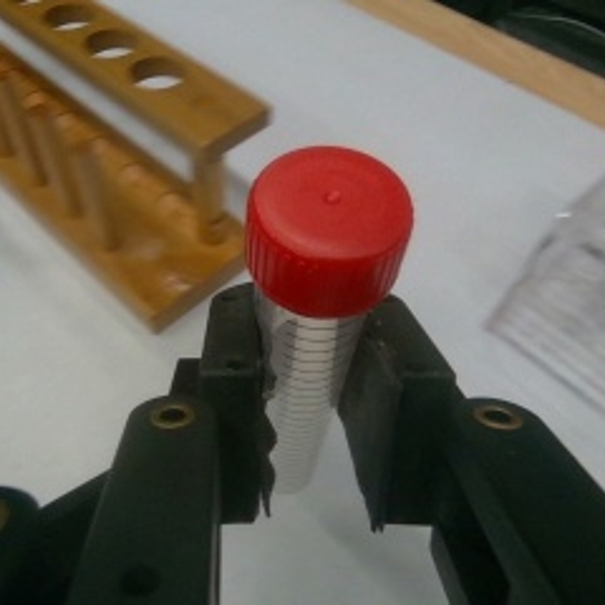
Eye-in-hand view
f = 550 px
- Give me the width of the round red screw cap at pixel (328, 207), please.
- 1.9 centimetres
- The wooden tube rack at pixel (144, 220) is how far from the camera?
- 26.4 centimetres
